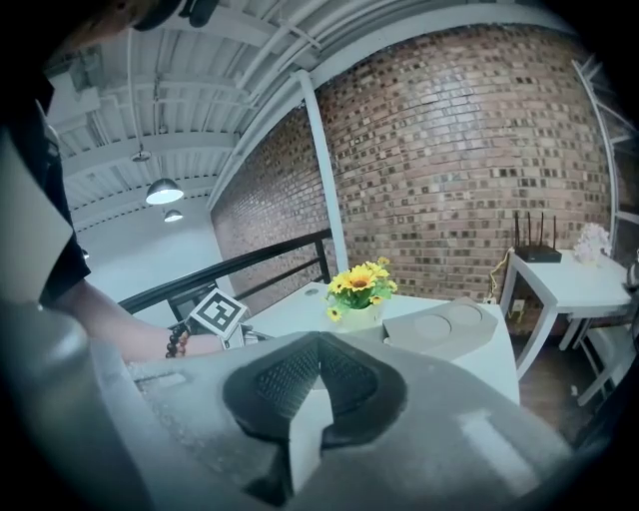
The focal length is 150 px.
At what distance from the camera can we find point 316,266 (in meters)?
1.691

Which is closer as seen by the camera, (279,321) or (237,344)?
(237,344)

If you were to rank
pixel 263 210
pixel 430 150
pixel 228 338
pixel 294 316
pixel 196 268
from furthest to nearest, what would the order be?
pixel 196 268
pixel 263 210
pixel 430 150
pixel 294 316
pixel 228 338

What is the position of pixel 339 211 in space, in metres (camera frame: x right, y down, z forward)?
(0.163, -0.394, 1.280)

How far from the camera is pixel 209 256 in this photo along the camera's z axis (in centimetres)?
416.1

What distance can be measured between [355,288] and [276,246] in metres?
0.775

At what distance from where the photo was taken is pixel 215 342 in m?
0.171

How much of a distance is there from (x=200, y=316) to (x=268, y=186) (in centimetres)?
196.5

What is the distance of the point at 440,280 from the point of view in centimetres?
90.5

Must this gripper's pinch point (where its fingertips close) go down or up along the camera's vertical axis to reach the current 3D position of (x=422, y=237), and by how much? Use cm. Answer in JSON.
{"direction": "up", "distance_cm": 18.4}

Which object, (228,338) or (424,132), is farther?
(424,132)

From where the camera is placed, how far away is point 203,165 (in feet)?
7.645

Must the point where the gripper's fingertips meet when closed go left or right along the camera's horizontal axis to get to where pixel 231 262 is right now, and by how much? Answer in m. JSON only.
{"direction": "left", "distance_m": 0.507}

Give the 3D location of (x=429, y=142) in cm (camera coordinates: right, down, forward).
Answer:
(67.0, -70.5, 68.0)

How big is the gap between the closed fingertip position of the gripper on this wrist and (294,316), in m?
0.474

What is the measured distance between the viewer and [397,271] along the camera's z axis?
1.107m

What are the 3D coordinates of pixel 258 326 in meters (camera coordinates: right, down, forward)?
(-0.237, 0.265, 0.514)

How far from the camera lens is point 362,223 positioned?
117.8 cm

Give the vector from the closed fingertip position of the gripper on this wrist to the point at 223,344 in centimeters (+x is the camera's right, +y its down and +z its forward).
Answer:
(-13.3, 7.3, 6.9)

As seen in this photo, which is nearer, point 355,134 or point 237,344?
point 237,344

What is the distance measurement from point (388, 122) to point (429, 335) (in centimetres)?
122.4

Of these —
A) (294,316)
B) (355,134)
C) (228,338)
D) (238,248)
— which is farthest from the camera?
(238,248)

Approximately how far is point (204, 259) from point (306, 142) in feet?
15.273

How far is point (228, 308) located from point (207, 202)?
17.412ft

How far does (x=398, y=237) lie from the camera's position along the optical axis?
102.3cm

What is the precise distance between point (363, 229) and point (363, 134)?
736 mm

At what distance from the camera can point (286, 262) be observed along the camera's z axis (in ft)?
6.799
